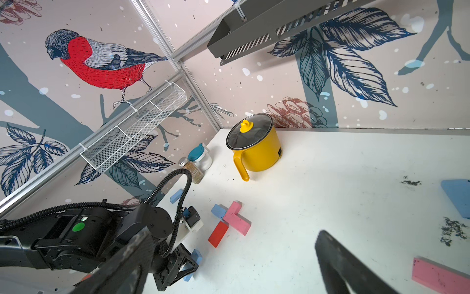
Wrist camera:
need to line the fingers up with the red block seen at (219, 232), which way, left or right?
Left.

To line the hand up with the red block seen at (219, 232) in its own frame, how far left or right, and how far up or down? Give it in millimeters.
Left by 43 millimeters and down by 329 millimeters.

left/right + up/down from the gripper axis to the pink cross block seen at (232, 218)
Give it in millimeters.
Left by 6 millimeters and down by 304 millimeters.

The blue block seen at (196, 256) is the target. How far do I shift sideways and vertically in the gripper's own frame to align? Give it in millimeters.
Left by 98 millimeters and down by 345 millimeters.

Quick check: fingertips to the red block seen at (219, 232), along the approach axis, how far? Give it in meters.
0.256 meters.

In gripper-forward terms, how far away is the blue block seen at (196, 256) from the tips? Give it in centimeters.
19.9 centimeters.

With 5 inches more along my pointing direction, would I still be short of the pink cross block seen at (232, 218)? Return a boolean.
True

